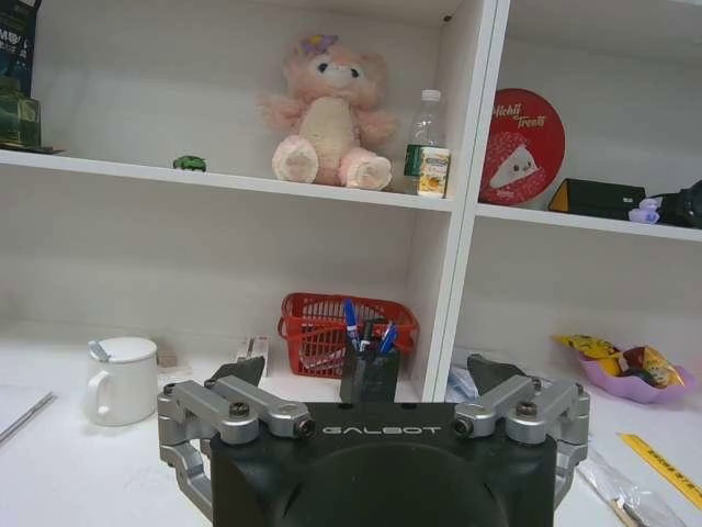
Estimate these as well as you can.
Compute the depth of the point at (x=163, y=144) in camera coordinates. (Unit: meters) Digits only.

0.852

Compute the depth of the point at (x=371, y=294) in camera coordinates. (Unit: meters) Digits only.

0.941

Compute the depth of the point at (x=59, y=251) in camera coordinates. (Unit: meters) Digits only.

0.881

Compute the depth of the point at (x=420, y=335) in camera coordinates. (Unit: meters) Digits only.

0.780

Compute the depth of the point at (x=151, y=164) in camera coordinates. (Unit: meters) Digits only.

0.857

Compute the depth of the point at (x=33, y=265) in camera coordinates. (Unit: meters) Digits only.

0.883

